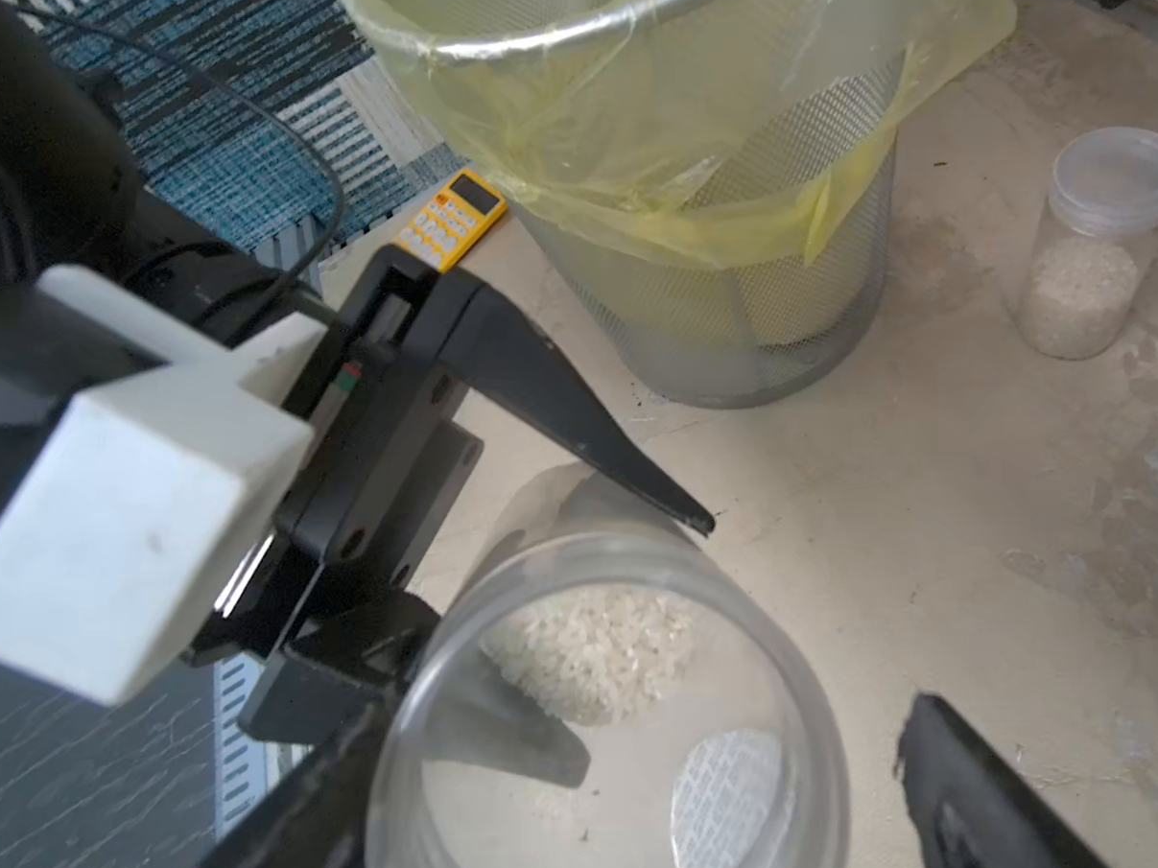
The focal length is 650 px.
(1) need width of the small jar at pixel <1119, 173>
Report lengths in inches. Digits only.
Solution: 2.2
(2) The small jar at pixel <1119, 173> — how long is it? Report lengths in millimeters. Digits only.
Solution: 124
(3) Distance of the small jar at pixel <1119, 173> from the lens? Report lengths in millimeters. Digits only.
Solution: 311
